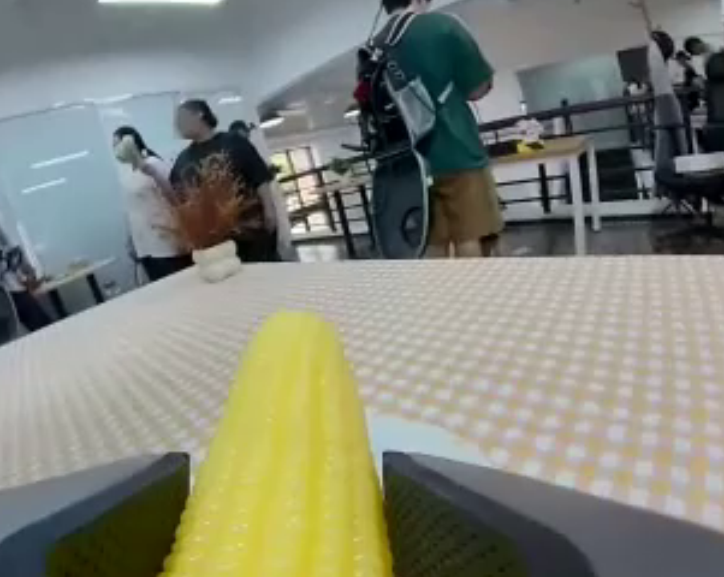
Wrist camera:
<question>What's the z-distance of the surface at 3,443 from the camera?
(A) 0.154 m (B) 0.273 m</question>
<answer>B</answer>
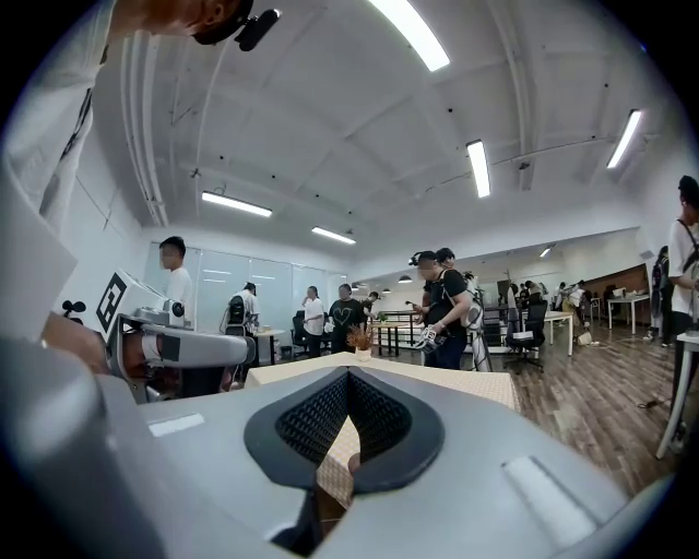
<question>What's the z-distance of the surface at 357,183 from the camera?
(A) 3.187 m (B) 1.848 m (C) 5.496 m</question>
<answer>A</answer>
